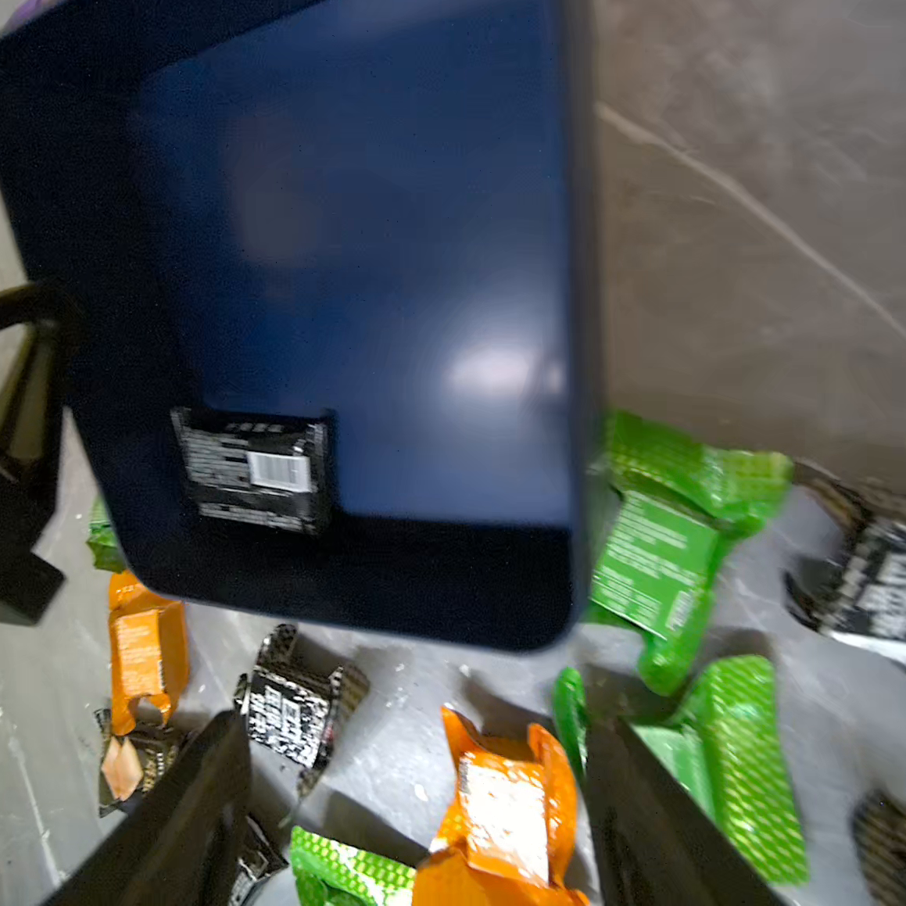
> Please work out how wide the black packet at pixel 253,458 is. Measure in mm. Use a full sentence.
The span of the black packet at pixel 253,458 from edge to edge is 49mm.
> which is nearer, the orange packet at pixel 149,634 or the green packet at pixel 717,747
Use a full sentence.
Checking the orange packet at pixel 149,634 against the green packet at pixel 717,747, the one with less depth is the green packet.
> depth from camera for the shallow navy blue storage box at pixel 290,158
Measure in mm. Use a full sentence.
The shallow navy blue storage box at pixel 290,158 has a depth from the camera of 203mm.
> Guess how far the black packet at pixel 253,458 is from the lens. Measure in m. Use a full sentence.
The camera is separated from the black packet at pixel 253,458 by 0.240m.
